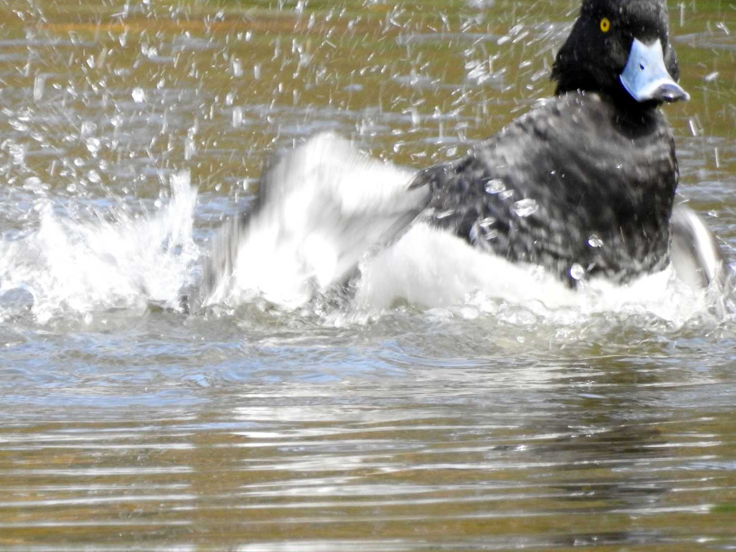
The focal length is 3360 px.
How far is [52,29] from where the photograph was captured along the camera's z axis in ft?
60.5

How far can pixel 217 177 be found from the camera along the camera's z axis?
14.4 m

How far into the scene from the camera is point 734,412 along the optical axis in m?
7.38

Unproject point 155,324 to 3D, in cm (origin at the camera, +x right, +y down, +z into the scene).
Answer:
(-62, 14, 970)

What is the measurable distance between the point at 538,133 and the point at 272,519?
4.17m

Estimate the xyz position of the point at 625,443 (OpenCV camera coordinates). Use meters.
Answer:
(0.53, 0.34, 6.89)

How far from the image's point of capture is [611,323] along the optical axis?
948 centimetres

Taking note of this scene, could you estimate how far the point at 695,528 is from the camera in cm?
570

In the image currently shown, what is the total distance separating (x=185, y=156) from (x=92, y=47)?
9.99 ft

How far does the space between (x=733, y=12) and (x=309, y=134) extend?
3.92 m

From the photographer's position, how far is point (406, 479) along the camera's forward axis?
20.7 ft

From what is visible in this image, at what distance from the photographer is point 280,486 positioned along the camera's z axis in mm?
6247

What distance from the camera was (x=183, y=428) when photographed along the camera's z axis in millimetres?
7214

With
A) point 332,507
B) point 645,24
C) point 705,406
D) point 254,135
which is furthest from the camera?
point 254,135

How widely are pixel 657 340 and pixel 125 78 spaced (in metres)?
8.18

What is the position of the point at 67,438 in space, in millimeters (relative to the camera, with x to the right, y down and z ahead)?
(-630, 341, 7049)

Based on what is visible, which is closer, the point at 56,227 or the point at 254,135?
the point at 56,227

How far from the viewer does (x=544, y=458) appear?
663 centimetres

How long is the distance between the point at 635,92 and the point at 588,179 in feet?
1.06

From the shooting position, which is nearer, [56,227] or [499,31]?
[56,227]

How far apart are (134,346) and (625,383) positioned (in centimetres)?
156

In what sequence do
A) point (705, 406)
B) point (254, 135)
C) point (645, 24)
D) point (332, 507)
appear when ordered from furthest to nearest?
1. point (254, 135)
2. point (645, 24)
3. point (705, 406)
4. point (332, 507)
